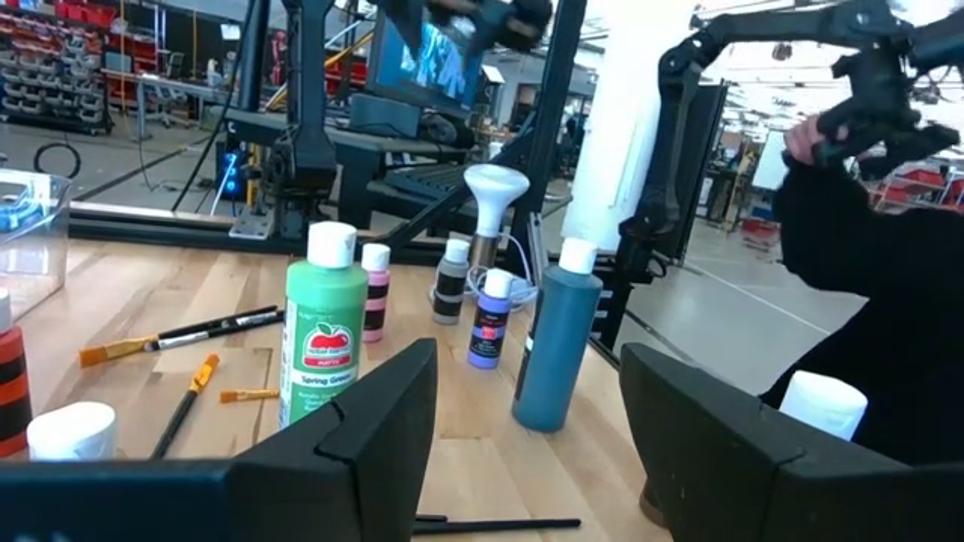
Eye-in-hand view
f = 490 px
Is a rightward sweep from the image centre the one that risks meeting the green bottle at [326, 280]?
No

Towing the small pink-banded bottle at [377, 253] and the green bottle at [326, 280] away from the lens together, is the small pink-banded bottle at [377, 253] the trailing one?
No

Suppose a lens blur is added that grows stronger with distance from the camera. Which of the small pink-banded bottle at [377, 253] or the green bottle at [326, 280] would be less blurred?
The green bottle

